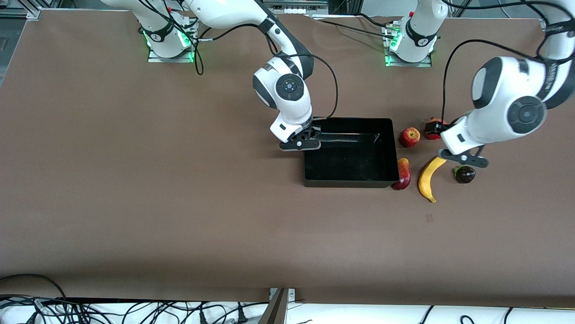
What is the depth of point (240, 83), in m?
1.223
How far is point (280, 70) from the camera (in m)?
0.749
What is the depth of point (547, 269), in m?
0.993
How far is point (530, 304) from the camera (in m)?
0.956
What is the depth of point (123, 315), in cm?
95.5
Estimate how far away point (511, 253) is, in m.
1.009
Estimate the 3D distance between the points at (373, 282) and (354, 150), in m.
0.470
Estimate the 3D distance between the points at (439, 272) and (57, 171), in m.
1.420
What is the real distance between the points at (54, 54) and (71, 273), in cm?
92.8
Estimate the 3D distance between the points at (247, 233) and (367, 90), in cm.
74.6
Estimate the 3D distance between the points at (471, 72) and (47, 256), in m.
1.758
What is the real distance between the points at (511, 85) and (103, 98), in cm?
135.2
